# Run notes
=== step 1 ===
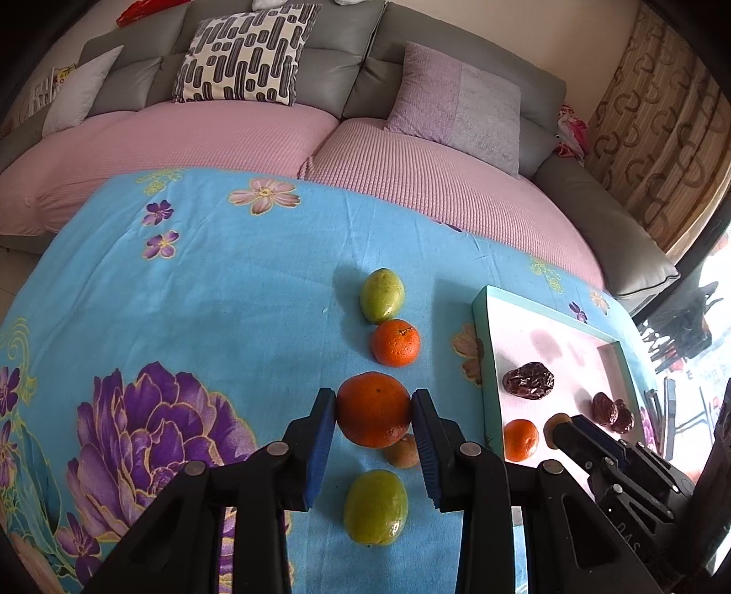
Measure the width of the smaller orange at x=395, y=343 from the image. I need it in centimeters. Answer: ~3.9 cm.
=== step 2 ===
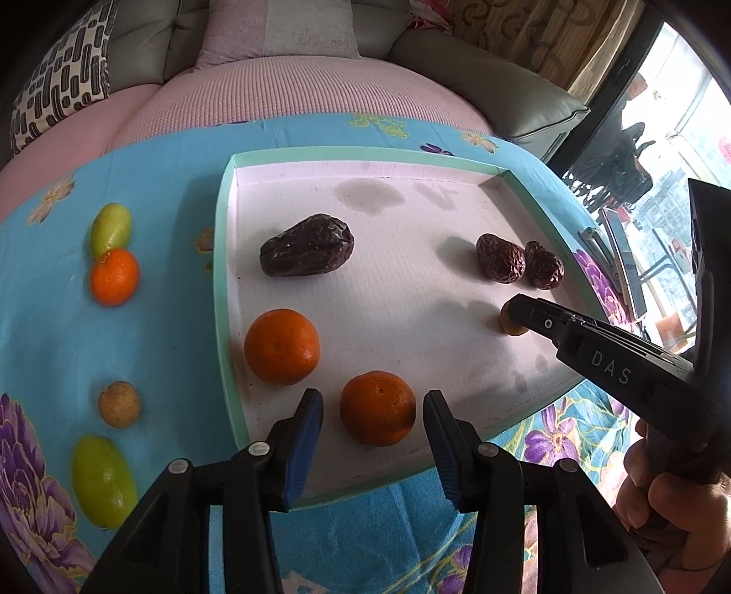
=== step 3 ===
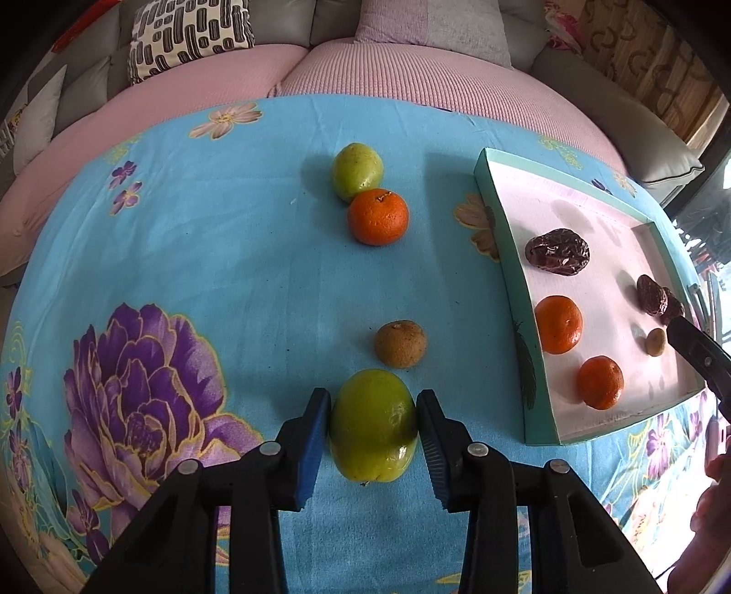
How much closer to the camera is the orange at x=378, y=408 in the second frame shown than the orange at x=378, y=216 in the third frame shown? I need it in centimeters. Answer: 4.3 cm.
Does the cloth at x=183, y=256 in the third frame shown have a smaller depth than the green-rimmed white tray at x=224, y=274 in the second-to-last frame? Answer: No.
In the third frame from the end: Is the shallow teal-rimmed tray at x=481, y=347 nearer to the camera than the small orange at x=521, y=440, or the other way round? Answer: The small orange.
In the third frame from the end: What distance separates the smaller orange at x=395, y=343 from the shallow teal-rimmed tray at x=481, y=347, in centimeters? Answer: ~9.3 cm.
